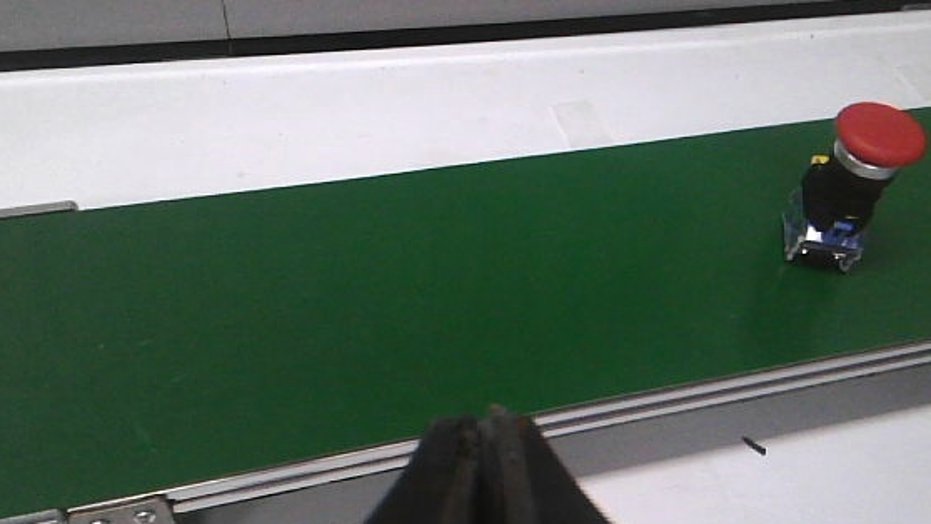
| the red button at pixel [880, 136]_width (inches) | 1.4 |
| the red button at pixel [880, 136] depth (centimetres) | 34.7 |
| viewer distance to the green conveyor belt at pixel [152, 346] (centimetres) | 33.7 |
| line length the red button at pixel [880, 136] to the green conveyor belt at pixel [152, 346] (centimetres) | 31.5 |
